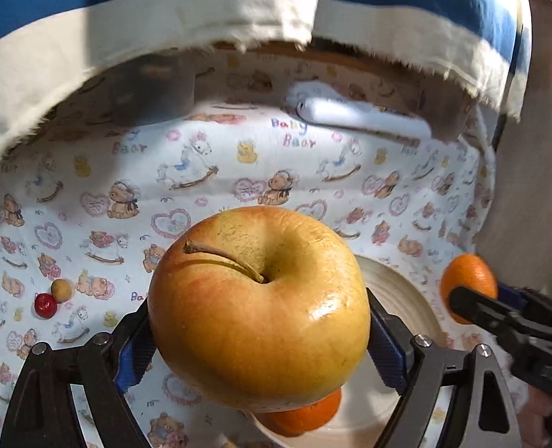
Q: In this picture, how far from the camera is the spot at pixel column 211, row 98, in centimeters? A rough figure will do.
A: 23
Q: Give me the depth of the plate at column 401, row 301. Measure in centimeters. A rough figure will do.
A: 22
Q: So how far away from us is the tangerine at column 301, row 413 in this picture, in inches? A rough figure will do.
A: 4
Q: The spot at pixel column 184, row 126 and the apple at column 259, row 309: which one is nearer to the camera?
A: apple at column 259, row 309
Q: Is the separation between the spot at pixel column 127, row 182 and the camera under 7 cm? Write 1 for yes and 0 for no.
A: 0
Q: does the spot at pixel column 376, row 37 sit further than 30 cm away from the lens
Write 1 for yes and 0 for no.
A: 0
